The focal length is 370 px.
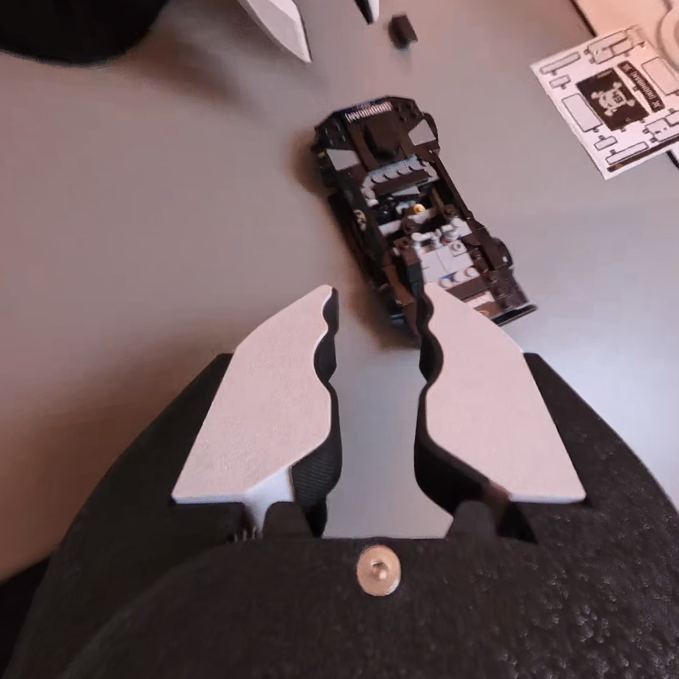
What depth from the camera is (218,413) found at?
0.082 m

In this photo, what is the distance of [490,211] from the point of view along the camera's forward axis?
22.6 cm

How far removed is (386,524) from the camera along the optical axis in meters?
0.191

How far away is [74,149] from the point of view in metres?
0.242

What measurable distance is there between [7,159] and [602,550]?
337 mm

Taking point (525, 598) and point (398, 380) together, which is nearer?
point (525, 598)

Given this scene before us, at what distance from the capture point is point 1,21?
9.55 inches

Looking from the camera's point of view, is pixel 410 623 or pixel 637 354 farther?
pixel 637 354

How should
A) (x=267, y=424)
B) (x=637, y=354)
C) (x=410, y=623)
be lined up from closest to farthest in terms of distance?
(x=410, y=623) → (x=267, y=424) → (x=637, y=354)

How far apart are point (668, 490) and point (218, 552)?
0.241 meters

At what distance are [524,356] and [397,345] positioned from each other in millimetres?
122

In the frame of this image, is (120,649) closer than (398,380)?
Yes

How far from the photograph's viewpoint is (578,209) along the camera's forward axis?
22.4 cm

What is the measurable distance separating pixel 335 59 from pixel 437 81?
0.076m

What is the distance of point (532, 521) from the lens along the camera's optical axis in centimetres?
5.8

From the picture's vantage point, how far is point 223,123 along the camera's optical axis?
0.801ft

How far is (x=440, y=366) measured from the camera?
0.291ft

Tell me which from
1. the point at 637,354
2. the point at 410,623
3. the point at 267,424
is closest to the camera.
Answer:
the point at 410,623

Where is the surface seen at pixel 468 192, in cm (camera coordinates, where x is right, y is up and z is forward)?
(8.6, 9.8, 22.9)

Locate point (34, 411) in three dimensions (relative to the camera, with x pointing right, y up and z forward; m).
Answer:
(-0.153, -0.035, 0.210)

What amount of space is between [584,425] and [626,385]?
0.175 metres

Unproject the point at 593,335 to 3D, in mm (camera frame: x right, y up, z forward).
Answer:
(154, 3, 207)

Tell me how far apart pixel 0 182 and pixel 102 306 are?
0.106 m
